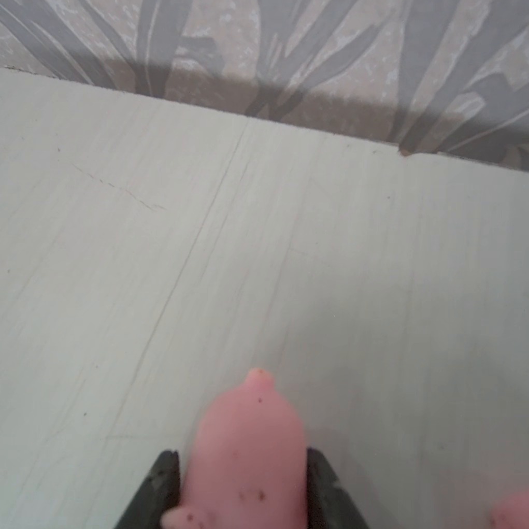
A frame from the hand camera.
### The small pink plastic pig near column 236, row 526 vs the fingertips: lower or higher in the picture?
lower

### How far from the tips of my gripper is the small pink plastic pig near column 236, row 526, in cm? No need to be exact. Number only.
2

